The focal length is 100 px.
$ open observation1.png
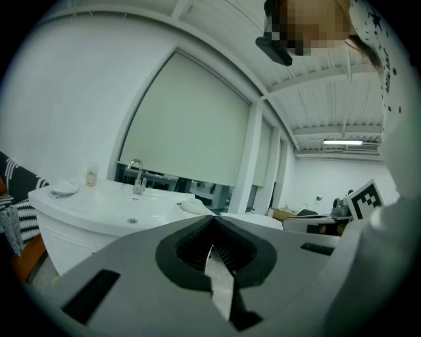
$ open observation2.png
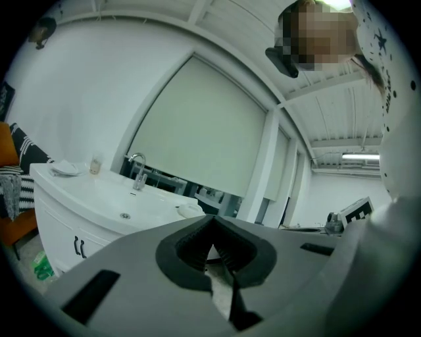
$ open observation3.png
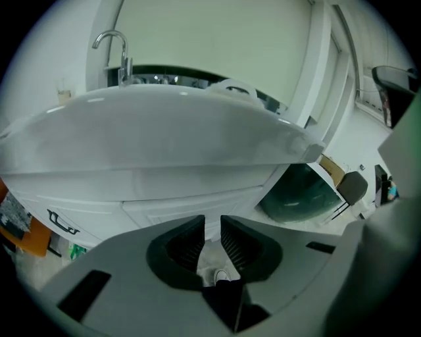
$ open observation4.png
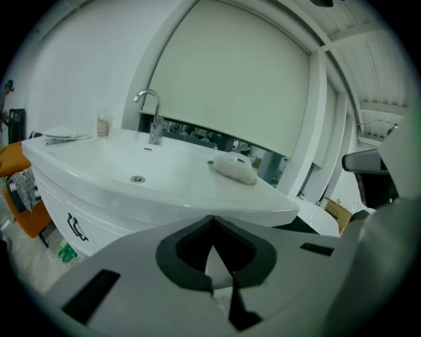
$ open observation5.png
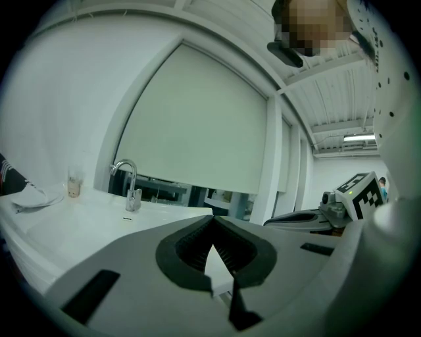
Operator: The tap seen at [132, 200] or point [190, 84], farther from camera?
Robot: point [190, 84]
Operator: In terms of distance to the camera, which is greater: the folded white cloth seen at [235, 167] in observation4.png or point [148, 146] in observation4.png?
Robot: point [148, 146] in observation4.png
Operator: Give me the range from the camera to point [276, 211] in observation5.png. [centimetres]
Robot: 179 cm
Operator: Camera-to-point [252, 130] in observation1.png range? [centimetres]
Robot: 156 cm
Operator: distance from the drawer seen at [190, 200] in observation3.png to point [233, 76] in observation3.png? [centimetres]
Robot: 79 cm
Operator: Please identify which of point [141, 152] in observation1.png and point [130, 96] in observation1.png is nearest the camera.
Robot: point [130, 96] in observation1.png
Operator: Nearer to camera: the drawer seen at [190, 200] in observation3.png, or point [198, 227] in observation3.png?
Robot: point [198, 227] in observation3.png
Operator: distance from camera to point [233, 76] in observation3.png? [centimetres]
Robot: 52 cm
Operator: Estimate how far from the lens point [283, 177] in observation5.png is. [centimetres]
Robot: 165 cm
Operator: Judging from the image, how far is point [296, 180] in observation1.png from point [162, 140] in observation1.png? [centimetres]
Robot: 438 cm
